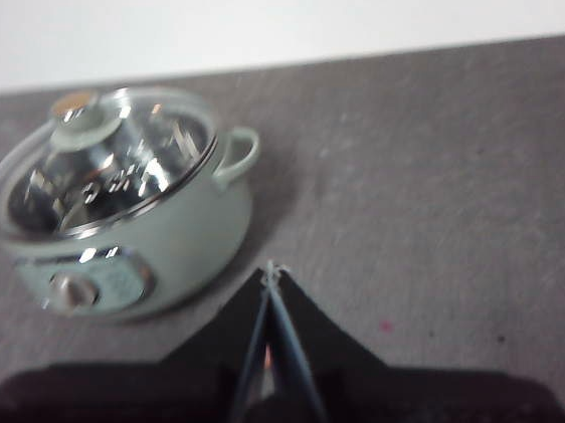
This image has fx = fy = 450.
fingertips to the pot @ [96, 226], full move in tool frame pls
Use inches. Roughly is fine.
left by 6, down by 3, forward by 8
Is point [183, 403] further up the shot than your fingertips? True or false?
false
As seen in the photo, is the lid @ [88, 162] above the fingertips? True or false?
true
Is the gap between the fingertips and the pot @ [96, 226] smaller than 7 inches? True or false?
false
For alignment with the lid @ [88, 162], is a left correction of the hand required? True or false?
true
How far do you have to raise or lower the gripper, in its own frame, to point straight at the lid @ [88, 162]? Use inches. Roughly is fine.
down by 3
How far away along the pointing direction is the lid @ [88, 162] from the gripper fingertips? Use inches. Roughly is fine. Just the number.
15
